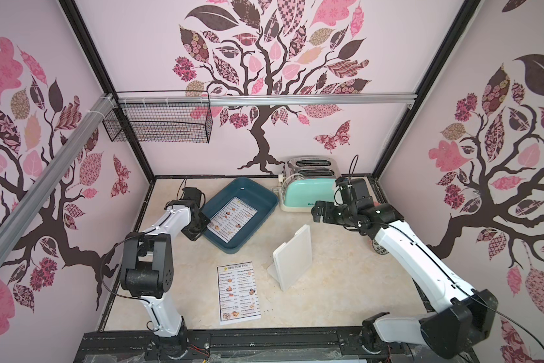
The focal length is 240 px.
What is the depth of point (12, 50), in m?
0.555
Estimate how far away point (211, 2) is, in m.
0.719
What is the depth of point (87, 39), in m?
0.756
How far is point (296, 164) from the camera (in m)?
1.036
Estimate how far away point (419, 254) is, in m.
0.471
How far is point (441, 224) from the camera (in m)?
0.832
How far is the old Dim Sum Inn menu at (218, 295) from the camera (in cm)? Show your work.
Opposite edges: (217, 265), (220, 325)
Physical span ≈ 20.6 cm
Span in pixels = √((220 - 217)² + (325 - 265)²) = 60 px
Distance = focal length · physical span / span in pixels = 240 · 20.6 / 60 = 82.4 cm
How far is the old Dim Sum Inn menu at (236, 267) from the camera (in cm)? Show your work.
Opposite edges: (217, 265), (254, 269)
Physical span ≈ 14.3 cm
Span in pixels = √((254 - 217)² + (269 - 265)²) = 37 px
Distance = focal length · physical span / span in pixels = 240 · 14.3 / 37 = 92.8 cm
